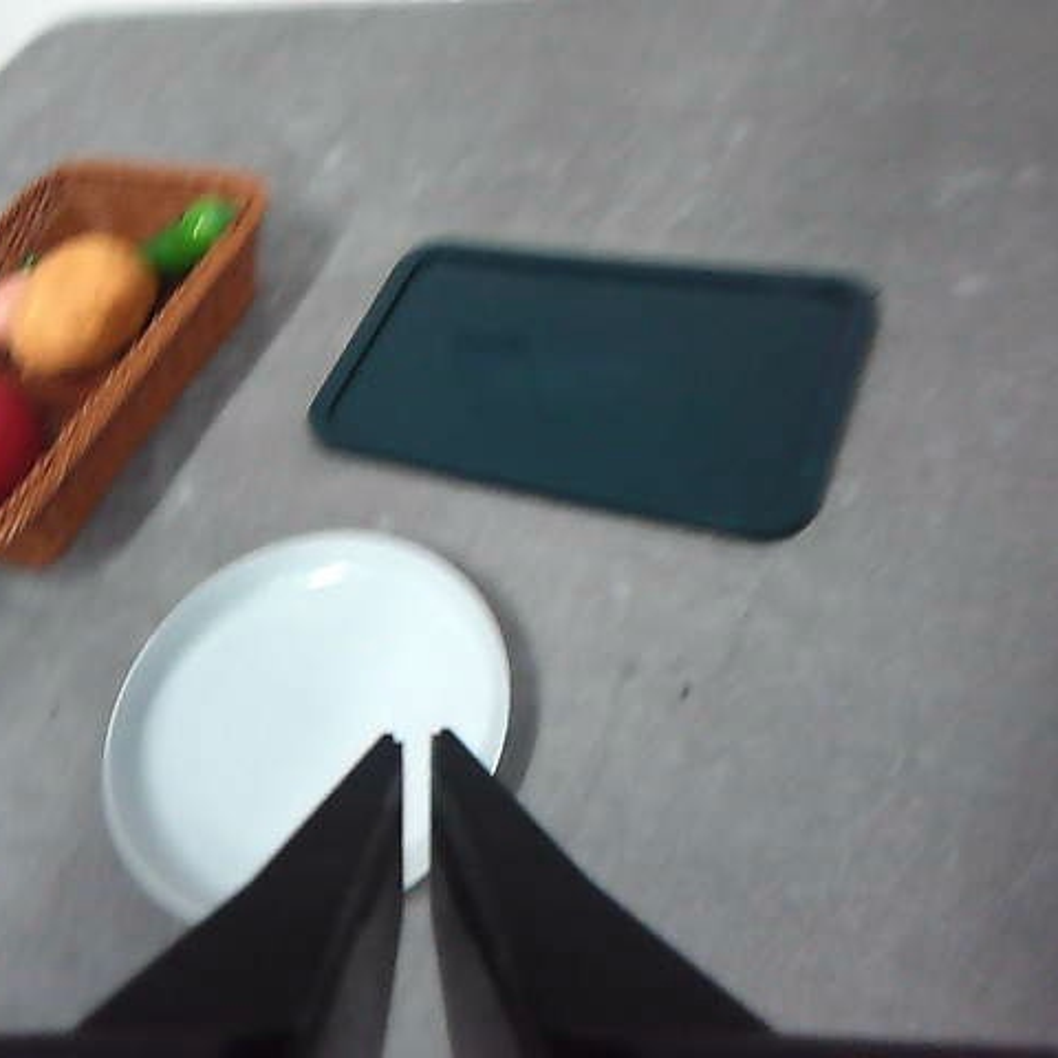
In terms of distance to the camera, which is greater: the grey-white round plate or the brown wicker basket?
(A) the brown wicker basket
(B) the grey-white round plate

A

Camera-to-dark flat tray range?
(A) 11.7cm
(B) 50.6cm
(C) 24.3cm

B

